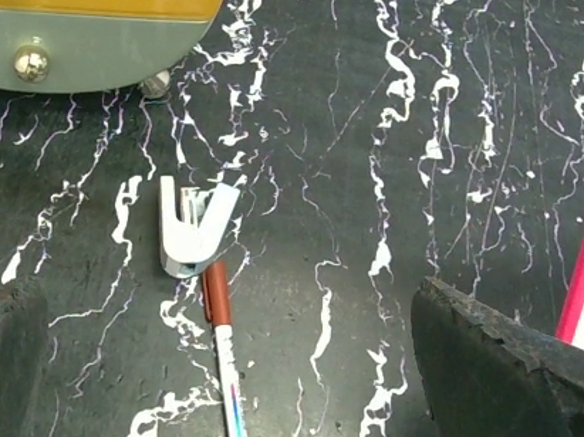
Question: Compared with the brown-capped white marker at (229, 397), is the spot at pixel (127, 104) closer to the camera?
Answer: No.

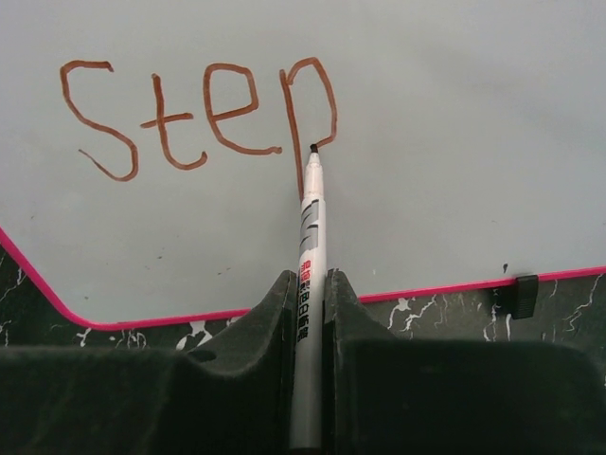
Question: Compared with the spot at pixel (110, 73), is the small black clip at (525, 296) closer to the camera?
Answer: No.

